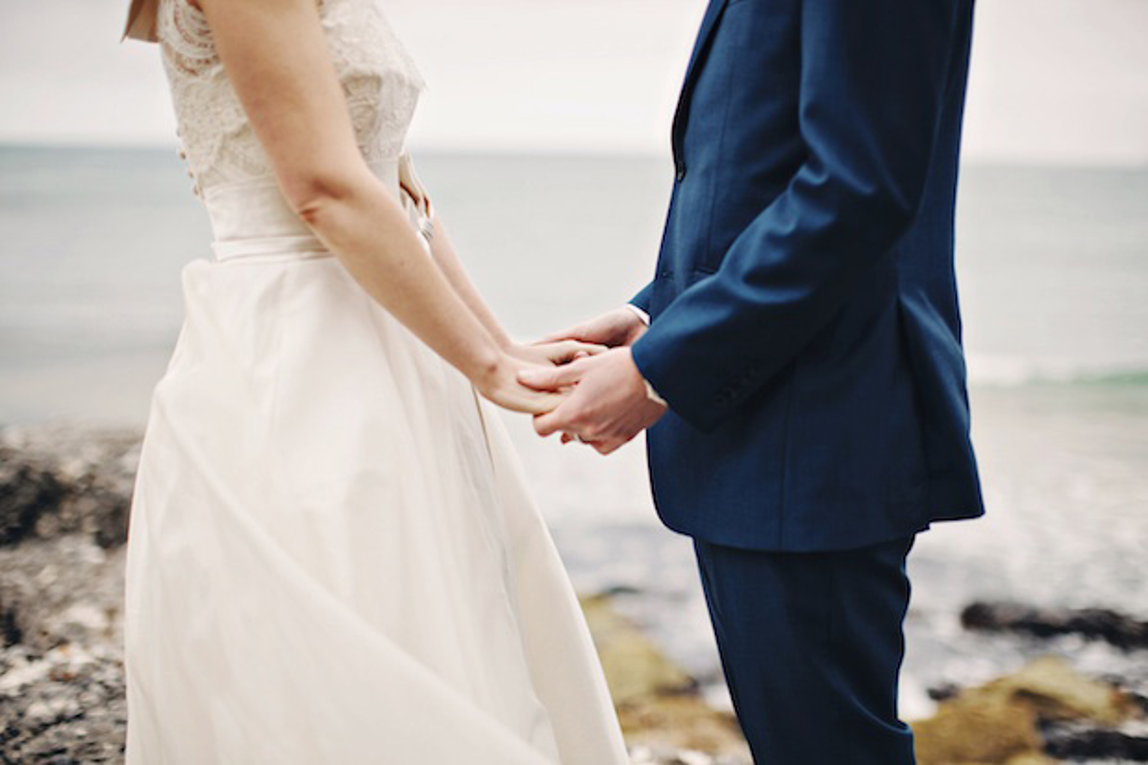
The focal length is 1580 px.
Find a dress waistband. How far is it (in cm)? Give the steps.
Location: (269, 219)
Opposite edges: (213, 232), (397, 191)
Apparent size = sqrt((397 - 213)**2 + (232 - 191)**2) = 189 px
Physical size ~ 20.0 cm
Depth = focal length * physical size / apparent size = 1580 * 20.0 / 189 = 167.2 cm
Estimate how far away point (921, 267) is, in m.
1.591
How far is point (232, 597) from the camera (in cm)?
158.7
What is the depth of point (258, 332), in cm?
164.4
